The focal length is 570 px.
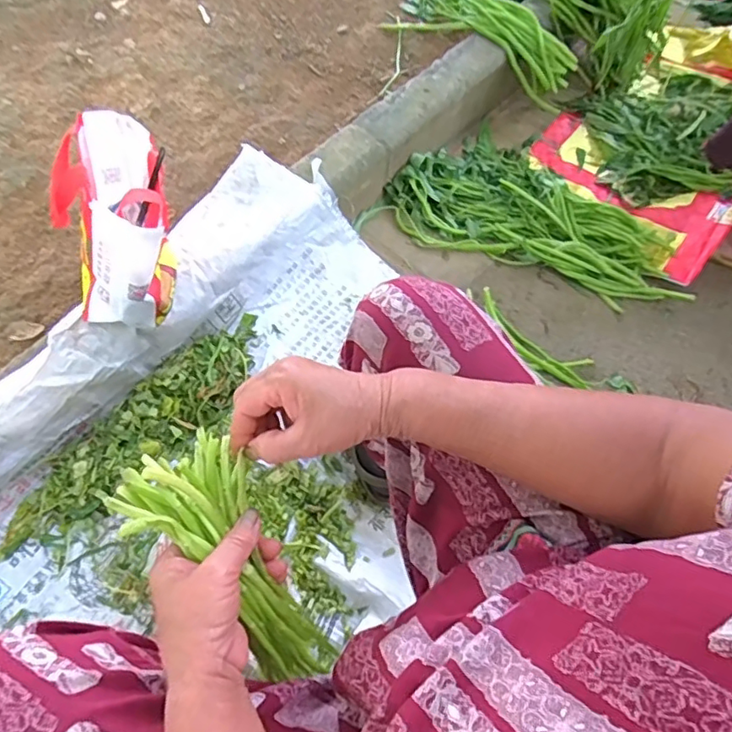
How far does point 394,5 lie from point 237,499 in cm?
134.0

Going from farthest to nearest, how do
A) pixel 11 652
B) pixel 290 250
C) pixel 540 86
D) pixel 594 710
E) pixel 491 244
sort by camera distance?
pixel 540 86, pixel 491 244, pixel 290 250, pixel 11 652, pixel 594 710

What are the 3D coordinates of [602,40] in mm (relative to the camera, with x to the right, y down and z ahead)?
(522, -718, 1259)

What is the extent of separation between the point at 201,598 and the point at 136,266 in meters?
0.472

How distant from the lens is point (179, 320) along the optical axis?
87.8 centimetres

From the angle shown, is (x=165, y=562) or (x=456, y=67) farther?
(x=456, y=67)

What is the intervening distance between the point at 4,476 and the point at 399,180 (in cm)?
84.4

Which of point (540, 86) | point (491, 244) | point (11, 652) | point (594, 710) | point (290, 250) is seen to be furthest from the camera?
point (540, 86)

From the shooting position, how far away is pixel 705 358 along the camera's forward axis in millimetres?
1030

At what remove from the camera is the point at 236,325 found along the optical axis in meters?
0.990

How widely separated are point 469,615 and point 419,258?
825 millimetres

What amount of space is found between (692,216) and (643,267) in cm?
18.2

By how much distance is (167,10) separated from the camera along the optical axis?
4.218 ft

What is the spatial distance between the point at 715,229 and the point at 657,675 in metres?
1.107

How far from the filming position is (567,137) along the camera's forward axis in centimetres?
130.5

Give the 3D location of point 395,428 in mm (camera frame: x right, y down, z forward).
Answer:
(21, 44, 403)

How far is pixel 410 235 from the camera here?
111.3cm

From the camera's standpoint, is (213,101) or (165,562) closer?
(165,562)

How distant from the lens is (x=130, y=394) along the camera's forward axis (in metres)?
0.897

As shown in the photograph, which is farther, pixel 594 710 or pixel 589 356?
pixel 589 356

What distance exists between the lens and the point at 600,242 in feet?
3.569

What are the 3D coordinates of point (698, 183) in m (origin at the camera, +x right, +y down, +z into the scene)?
(0.691, -0.379, 1.184)

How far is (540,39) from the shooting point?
121.7 cm
